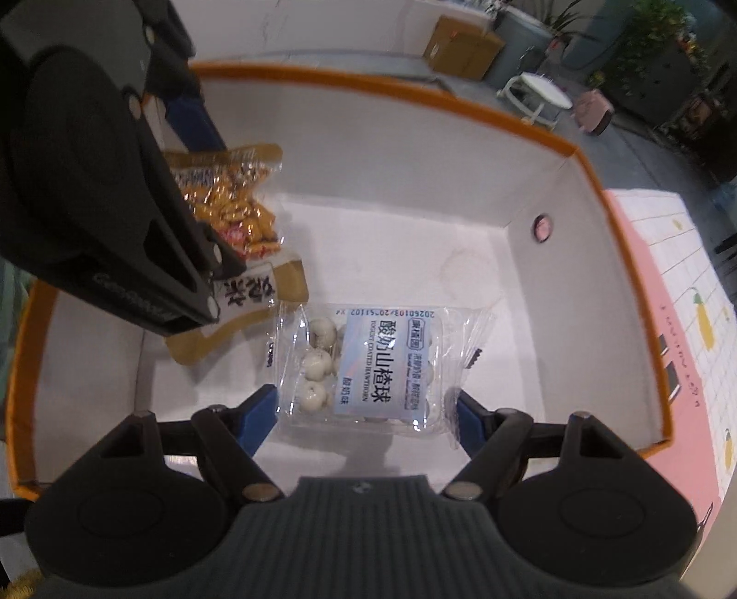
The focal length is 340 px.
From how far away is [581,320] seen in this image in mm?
211

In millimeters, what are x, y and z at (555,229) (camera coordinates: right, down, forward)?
(155, -67, 238)

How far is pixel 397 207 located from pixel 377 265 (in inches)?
2.28

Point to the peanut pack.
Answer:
(240, 212)

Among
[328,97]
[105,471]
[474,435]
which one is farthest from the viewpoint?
[328,97]

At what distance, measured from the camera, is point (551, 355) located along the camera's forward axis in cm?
23.8

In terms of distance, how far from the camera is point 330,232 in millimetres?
251

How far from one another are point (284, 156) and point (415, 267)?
12.6 cm

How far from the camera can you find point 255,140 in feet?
0.644

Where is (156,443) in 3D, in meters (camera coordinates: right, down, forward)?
(-0.048, 0.031, 0.066)

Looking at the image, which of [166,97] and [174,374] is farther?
[174,374]

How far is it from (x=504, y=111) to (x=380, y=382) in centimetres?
143.5

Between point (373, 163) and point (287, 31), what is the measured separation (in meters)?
1.156

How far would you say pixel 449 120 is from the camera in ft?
0.617

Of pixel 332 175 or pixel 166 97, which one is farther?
pixel 332 175

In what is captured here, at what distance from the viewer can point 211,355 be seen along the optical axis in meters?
0.202

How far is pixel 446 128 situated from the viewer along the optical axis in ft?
0.641

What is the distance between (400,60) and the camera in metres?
1.123
